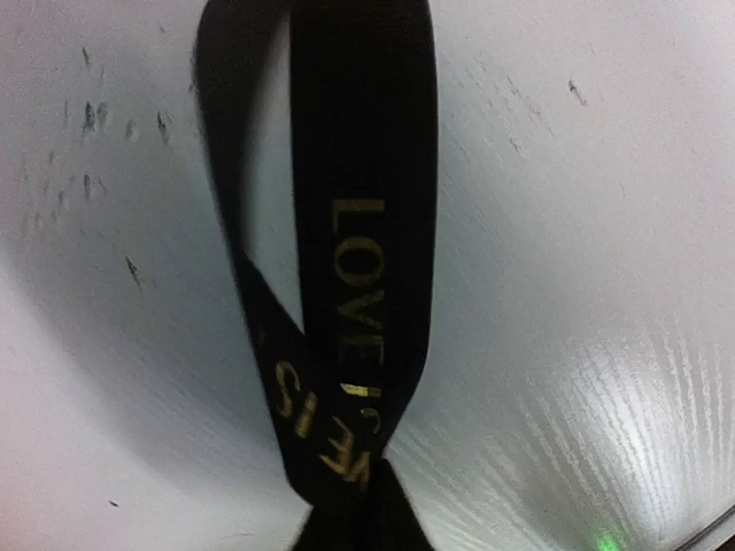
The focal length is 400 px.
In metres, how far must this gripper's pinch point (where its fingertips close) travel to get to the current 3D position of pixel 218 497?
0.05

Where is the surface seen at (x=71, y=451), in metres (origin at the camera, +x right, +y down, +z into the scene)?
(-0.094, 0.058, 0.097)

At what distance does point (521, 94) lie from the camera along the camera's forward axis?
0.203 ft

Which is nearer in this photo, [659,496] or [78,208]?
[78,208]

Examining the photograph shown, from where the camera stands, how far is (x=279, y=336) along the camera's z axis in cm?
7.9

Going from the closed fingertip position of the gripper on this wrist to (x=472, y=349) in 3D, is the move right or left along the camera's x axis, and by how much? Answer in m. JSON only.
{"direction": "right", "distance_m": 0.022}

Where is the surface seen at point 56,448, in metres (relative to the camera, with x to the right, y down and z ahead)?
(-0.101, 0.058, 0.097)

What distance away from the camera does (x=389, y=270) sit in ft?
0.24

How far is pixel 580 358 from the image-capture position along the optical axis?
0.08 m

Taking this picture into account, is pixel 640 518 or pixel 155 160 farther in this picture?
pixel 640 518

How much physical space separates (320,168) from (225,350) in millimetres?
43

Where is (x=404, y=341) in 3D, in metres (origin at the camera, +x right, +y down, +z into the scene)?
(0.009, 0.013, 0.080)

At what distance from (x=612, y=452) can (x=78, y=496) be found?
0.609 feet

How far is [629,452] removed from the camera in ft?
0.32

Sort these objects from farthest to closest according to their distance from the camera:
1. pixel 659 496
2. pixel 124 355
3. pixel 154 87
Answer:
pixel 659 496 → pixel 124 355 → pixel 154 87

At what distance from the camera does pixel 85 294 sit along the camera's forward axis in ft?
0.25

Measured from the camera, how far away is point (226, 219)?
7.1 cm

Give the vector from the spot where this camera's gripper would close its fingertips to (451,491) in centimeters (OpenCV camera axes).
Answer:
(2.4, 0.9, 0.4)

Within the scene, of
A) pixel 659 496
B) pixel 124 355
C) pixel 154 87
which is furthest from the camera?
pixel 659 496

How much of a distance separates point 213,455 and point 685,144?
0.14m

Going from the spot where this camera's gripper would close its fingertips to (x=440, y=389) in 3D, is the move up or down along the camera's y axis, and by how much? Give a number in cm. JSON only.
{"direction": "up", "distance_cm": 2.6}

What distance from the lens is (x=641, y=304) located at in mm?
77

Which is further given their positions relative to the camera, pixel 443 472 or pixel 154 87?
pixel 443 472

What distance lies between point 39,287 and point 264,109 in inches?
2.81

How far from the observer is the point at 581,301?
3.01 inches

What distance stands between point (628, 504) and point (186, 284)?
0.16 m

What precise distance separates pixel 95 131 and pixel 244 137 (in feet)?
0.11
